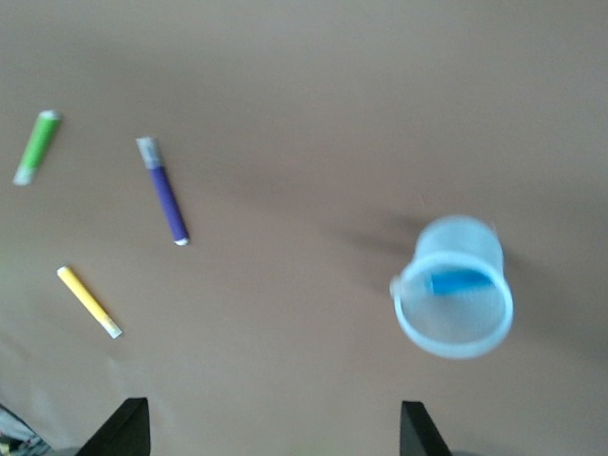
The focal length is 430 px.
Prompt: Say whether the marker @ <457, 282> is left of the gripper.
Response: nope

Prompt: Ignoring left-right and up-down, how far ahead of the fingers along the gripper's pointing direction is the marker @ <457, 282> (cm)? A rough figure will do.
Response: About 23 cm, forward only.

